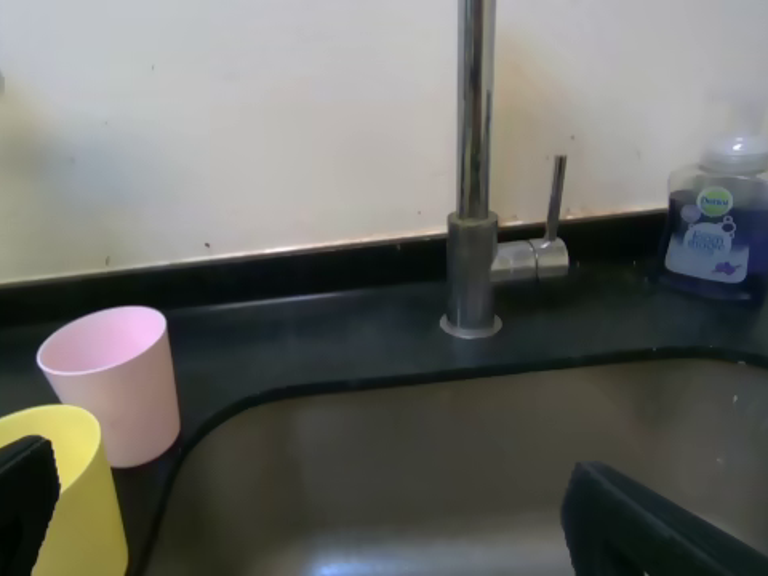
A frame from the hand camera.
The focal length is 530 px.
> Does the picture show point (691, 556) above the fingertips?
No.
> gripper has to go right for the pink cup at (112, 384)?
No.
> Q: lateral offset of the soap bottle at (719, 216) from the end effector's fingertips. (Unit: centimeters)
30.0 centimeters to the right or so.
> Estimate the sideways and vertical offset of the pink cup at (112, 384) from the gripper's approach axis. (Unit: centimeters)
It's 11.3 centimeters to the left and 10.6 centimeters down.
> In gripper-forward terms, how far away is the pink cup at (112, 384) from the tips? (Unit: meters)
Roughly 0.160 meters ahead of the tips.
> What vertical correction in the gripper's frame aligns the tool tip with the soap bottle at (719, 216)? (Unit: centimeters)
It's 5.7 centimeters down.
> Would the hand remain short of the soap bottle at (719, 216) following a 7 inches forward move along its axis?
Yes.
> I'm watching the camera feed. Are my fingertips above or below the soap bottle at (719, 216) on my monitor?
In the photo, the fingertips are below the soap bottle at (719, 216).
